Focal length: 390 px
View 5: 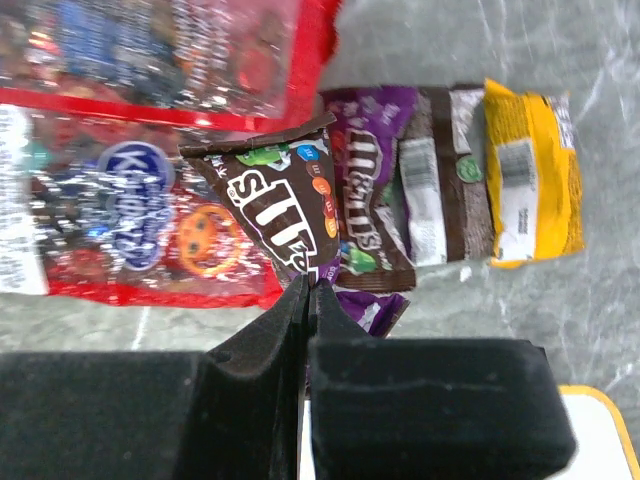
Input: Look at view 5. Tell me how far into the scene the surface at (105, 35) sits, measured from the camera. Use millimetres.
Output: I'd say 192 millimeters.
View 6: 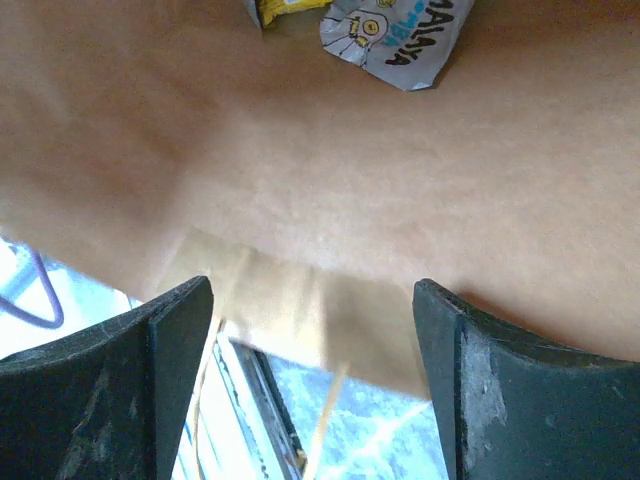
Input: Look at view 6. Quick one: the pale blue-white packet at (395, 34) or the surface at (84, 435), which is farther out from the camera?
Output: The pale blue-white packet at (395, 34) sits farther back.
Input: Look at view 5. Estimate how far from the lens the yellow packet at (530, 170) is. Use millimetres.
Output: Estimated at 245 millimeters.
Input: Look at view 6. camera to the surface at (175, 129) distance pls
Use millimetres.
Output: About 253 millimeters.
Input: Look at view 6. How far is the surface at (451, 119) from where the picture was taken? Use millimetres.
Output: 218 millimeters or so.
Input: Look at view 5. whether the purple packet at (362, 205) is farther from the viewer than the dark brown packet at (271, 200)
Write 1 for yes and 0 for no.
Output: 1
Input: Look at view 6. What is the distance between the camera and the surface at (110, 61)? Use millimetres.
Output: It's 256 millimeters away.
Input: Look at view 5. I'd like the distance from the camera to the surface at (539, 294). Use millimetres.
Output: Close to 275 millimeters.
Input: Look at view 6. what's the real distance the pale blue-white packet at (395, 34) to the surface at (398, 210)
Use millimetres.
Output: About 115 millimeters apart.
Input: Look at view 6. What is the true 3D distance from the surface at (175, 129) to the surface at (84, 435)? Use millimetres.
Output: I'd say 218 millimeters.
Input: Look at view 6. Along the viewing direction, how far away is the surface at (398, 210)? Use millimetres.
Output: I'd estimate 210 millimeters.
